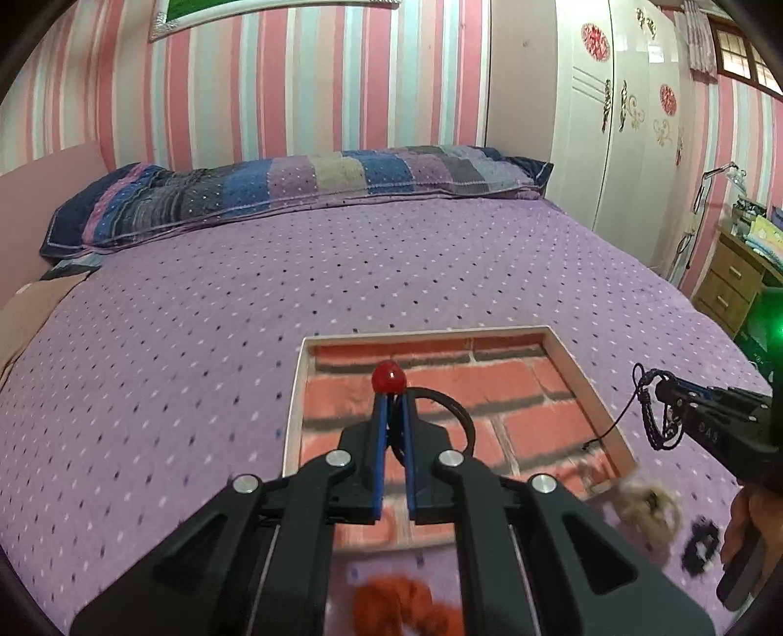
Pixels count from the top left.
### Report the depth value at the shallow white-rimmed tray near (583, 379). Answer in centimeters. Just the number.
30.6

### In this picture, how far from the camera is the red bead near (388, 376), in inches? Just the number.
4.8

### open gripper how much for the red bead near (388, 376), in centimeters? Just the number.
1.4

